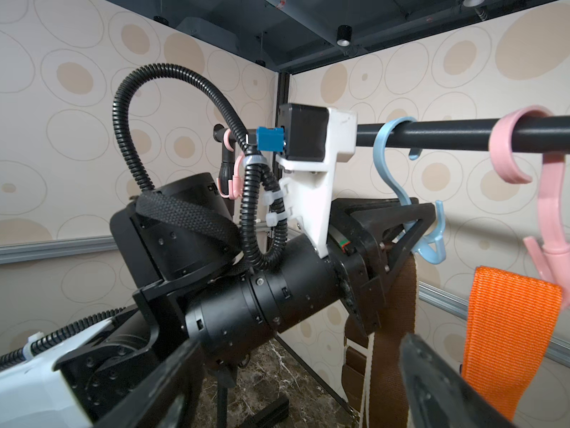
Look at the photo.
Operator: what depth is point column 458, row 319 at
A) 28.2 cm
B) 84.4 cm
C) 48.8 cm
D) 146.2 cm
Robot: C) 48.8 cm
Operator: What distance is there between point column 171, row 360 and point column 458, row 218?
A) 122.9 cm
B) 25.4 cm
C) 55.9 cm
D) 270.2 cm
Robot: C) 55.9 cm
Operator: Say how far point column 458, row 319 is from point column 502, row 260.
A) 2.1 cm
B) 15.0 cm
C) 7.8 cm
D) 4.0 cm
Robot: B) 15.0 cm
